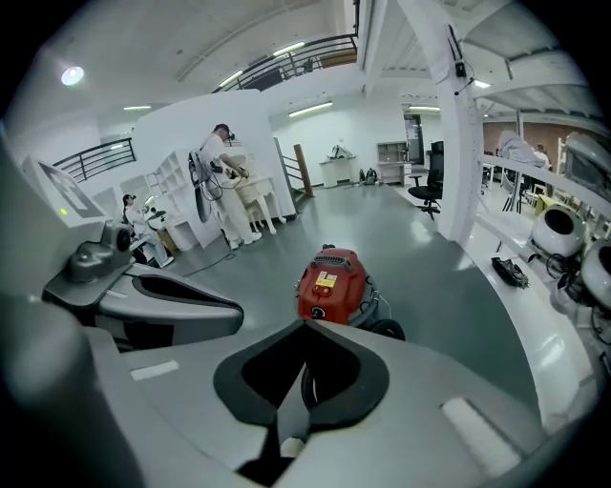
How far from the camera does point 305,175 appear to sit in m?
3.341

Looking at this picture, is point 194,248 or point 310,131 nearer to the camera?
point 194,248

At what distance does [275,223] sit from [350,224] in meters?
1.291

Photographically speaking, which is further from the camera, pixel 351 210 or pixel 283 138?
pixel 283 138

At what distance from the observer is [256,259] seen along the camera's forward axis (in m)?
1.573

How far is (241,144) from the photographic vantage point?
1.792 meters

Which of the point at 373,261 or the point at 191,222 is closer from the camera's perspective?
the point at 373,261

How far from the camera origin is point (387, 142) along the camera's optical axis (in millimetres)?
3281

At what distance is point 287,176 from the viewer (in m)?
2.180

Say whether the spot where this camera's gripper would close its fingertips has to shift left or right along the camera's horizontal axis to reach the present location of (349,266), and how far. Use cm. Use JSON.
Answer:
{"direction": "right", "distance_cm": 15.1}

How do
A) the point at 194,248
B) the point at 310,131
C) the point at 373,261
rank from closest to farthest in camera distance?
the point at 373,261, the point at 194,248, the point at 310,131

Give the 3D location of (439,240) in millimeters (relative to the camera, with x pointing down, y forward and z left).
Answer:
(-64, 1007, -1188)

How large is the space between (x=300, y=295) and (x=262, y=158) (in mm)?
2171

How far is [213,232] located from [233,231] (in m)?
1.093

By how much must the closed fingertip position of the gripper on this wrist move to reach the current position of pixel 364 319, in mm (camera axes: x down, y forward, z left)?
(180, 314, -197)

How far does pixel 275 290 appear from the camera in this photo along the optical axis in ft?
3.632

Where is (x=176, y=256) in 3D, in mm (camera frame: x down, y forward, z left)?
(191, 2457, 2748)

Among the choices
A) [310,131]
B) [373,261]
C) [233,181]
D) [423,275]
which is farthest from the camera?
[310,131]

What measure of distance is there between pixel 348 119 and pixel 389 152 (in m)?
1.497

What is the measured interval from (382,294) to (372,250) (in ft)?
1.568

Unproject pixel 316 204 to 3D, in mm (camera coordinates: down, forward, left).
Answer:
(-868, 2802, -217)

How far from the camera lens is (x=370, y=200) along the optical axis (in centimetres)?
229.0

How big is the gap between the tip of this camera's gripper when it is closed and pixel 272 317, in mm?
916

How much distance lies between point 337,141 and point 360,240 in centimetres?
383.4

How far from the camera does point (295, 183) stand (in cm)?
371.5

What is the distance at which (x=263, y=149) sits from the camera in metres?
1.840

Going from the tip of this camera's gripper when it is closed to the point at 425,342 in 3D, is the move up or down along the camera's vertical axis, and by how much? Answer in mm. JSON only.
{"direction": "down", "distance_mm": 400}
